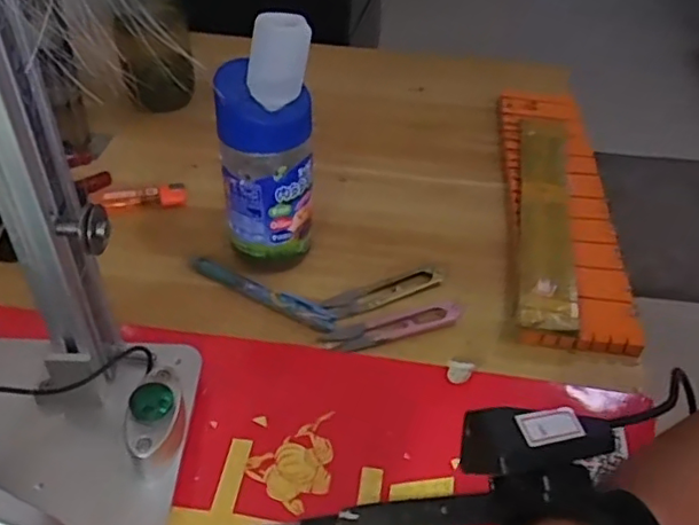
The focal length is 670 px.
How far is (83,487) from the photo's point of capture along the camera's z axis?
14.22 inches

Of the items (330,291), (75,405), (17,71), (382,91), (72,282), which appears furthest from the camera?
(382,91)

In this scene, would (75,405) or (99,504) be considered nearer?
(99,504)

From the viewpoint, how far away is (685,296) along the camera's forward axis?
1.434m

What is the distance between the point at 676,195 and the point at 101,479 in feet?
5.191

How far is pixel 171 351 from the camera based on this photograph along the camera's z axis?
428mm

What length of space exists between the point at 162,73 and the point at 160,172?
0.116 metres

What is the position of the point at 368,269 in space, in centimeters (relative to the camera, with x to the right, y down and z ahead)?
(1.5, 0.6, 52.0)

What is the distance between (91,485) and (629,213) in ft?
4.829

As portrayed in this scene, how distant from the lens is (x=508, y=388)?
0.442 metres

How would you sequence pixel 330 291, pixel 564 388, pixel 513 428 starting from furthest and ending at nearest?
pixel 330 291 → pixel 564 388 → pixel 513 428

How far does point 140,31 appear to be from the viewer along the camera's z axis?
638 millimetres

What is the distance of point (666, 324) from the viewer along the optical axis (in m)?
1.413

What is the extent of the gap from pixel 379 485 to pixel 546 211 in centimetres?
28.2

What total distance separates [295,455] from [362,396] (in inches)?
2.38

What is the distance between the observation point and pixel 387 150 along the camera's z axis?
0.640 m

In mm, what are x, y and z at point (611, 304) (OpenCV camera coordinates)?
(190, 30, 484)

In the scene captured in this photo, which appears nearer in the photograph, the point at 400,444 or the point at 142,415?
the point at 142,415

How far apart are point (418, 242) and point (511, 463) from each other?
0.267 metres

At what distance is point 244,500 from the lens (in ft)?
1.228

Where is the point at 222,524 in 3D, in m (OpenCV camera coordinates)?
(-0.069, 0.143, 0.364)

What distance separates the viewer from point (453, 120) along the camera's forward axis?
681mm

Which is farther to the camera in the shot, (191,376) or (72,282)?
(191,376)
